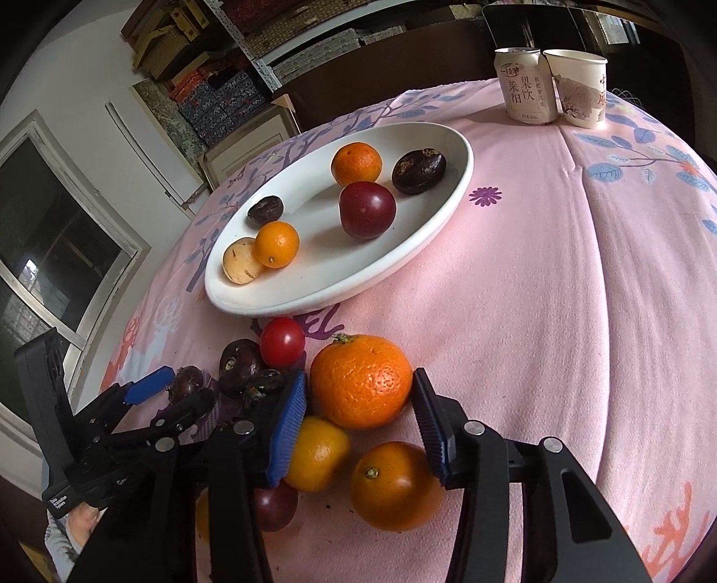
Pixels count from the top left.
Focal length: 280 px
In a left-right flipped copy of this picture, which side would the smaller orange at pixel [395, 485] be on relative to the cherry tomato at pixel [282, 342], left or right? left
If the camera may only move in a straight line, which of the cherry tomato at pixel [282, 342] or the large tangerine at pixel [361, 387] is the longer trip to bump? the cherry tomato
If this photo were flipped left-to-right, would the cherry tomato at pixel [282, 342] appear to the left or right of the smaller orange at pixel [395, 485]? right
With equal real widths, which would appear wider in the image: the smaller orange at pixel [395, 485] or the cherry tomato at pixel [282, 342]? the smaller orange
